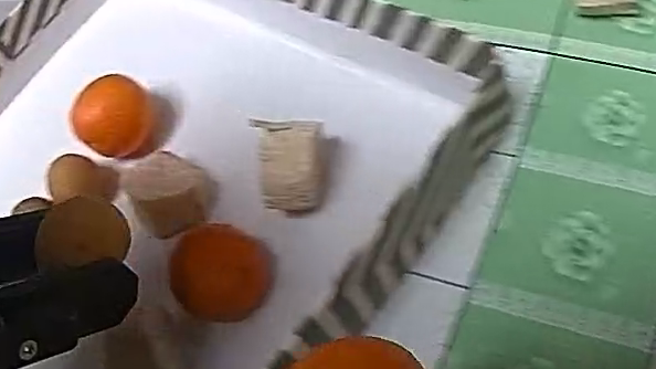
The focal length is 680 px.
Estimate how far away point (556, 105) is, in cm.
22.3
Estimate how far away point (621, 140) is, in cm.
20.9
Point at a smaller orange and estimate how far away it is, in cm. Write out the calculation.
Pixel: (109, 112)
Opposite edges: (90, 148), (140, 85)
Size in pixels = sqrt((140 - 90)**2 + (148 - 85)**2) = 80 px
True size ~ 3.1 cm
Distance = focal length * true size / size in pixels = 680 * 3.1 / 80 = 26.4 cm
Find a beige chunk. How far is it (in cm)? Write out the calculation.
Pixel: (287, 141)
Opposite edges: (286, 121), (290, 213)
Size in pixels = sqrt((290 - 286)**2 + (213 - 121)**2) = 92 px
True size ~ 2.9 cm
Distance = focal length * true size / size in pixels = 680 * 2.9 / 92 = 21.4 cm
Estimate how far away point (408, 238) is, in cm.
19.7
